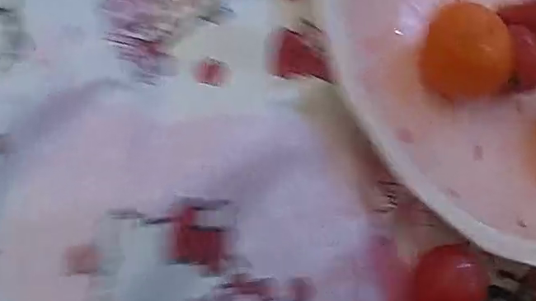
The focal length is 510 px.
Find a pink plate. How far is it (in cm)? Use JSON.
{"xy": [476, 162], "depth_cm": 21.6}
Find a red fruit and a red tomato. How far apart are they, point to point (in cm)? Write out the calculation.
Red fruit: pixel (449, 284), depth ≈ 16.9 cm
Red tomato: pixel (531, 54), depth ≈ 21.7 cm
Gap across the image ≈ 11.4 cm
Depth gap = 21.7 - 16.9 = 4.8 cm
Distance = √(gap across the image² + depth gap²) = √(11.4² + 4.8²) = 12.4 cm
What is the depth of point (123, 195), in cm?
14.2
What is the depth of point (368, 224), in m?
0.18
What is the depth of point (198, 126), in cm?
16.4
